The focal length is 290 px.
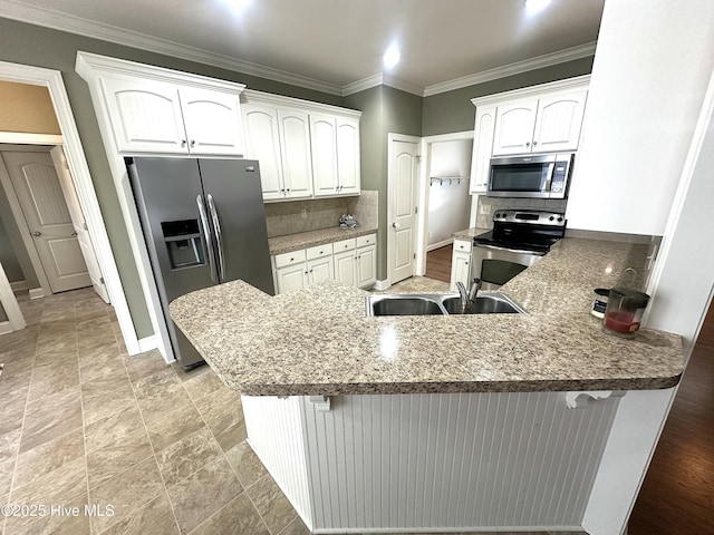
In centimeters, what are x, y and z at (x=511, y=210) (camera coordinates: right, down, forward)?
(174, -65, 321)

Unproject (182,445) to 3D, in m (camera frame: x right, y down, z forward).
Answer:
(-1.08, 1.11, 1.78)

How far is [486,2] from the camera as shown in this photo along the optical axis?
76.7 inches

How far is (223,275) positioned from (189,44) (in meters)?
2.03

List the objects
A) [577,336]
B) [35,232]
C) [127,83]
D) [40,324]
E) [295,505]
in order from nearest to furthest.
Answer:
[577,336] → [295,505] → [127,83] → [40,324] → [35,232]

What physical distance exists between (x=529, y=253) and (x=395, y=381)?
8.12ft

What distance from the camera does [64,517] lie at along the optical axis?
1395 millimetres

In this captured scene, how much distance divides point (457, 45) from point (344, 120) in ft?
4.65

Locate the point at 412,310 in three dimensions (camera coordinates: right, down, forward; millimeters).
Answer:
(286, 222, 1479)

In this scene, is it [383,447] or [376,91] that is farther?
[376,91]

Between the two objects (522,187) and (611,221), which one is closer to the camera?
(611,221)

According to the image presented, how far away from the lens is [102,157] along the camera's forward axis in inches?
90.5

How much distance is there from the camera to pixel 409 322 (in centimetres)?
110

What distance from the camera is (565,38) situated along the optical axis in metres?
2.50

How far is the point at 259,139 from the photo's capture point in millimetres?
2828

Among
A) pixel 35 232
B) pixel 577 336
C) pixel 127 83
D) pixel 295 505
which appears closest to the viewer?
pixel 577 336

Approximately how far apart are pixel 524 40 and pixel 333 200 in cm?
258

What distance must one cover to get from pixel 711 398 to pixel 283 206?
4.13 meters

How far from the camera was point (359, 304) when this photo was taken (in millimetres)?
1295

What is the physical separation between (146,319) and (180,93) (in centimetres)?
201

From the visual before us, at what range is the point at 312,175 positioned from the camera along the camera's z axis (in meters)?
3.34

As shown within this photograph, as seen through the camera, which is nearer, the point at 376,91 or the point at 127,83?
the point at 127,83

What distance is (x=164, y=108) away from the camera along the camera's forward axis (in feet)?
7.09
